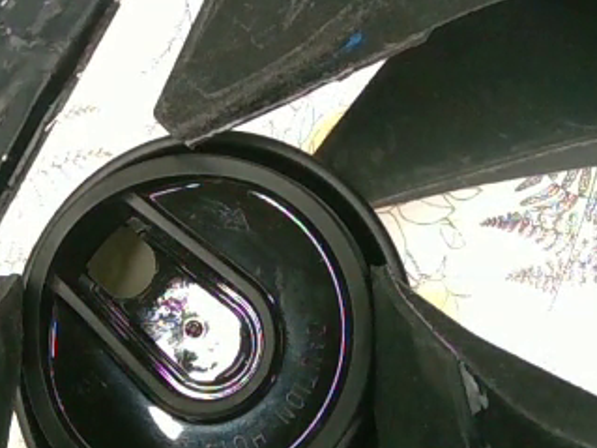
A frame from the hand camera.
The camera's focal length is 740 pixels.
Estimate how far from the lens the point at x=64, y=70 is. 28.6 cm
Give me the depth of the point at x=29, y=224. 26.4 cm
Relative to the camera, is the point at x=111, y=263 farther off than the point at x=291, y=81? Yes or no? yes
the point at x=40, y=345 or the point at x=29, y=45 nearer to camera the point at x=40, y=345
